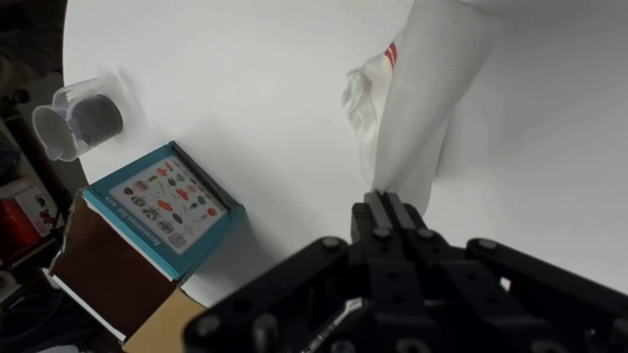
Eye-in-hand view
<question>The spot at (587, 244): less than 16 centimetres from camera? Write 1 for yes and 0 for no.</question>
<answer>0</answer>
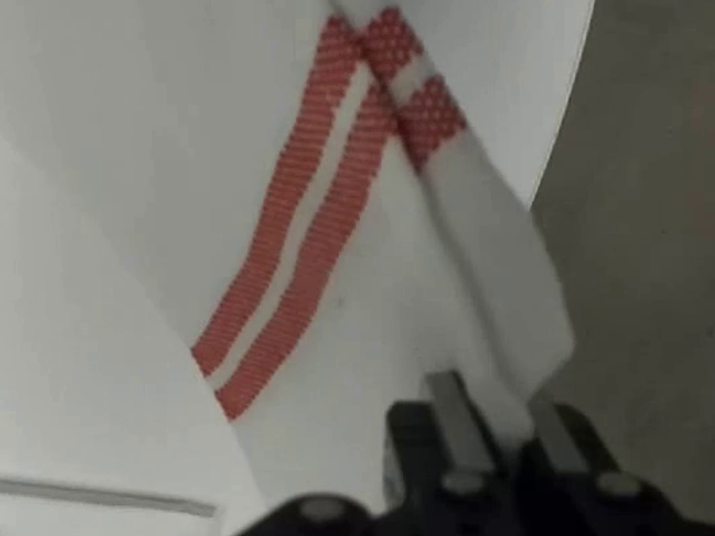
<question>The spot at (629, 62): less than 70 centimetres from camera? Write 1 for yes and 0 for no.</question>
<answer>0</answer>
